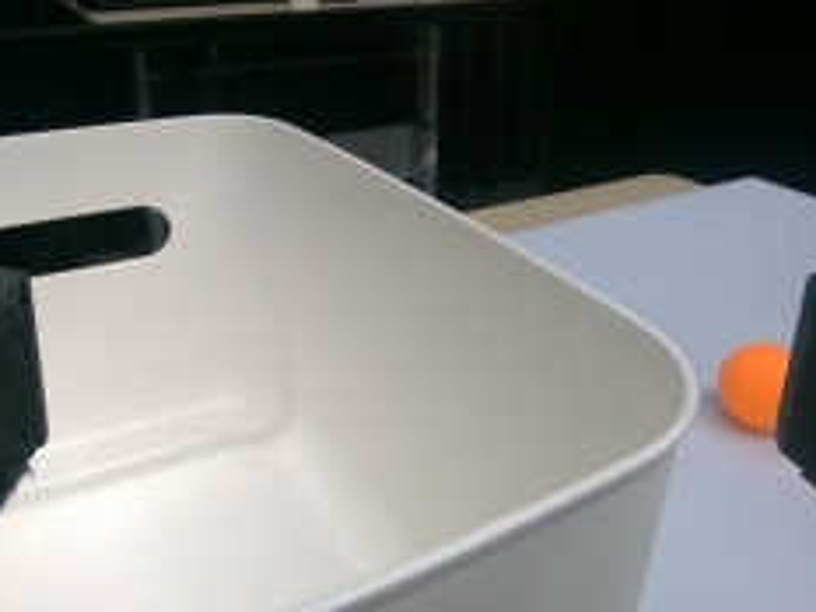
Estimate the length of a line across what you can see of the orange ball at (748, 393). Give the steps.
Actual span ~ 3.9 cm
Endpoints: (742, 424), (758, 345)
Span in the image = sqrt((758 - 742)**2 + (424 - 345)**2) = 81 px
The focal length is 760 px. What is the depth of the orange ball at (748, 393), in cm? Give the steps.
Distance = focal length * actual span / span in the image = 760 * 3.9 / 81 = 36.6 cm
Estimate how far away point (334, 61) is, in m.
2.052
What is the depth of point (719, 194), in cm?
70.0
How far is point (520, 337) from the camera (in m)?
0.201
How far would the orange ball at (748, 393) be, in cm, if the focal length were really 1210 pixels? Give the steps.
Distance = focal length * actual span / span in the image = 1210 * 3.9 / 81 = 58.3 cm
